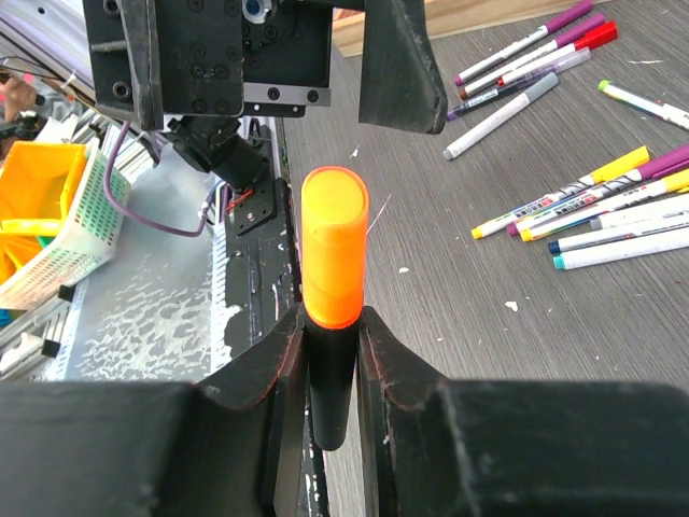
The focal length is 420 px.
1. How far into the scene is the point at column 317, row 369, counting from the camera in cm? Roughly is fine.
13 cm
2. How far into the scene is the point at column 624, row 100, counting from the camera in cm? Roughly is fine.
34 cm
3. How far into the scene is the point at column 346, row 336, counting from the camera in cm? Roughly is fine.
12 cm
